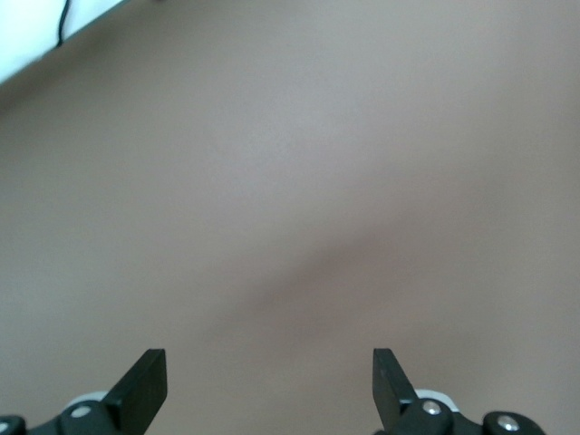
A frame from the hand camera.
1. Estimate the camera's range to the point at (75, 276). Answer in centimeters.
50.4 centimeters
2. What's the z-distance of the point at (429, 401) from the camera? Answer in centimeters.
10.9 centimeters
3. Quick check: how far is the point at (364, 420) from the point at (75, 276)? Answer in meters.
0.472 meters
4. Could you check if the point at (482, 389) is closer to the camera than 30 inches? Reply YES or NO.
YES
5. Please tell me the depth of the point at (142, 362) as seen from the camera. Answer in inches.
5.3 inches
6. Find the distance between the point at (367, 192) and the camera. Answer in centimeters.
48.0 centimeters
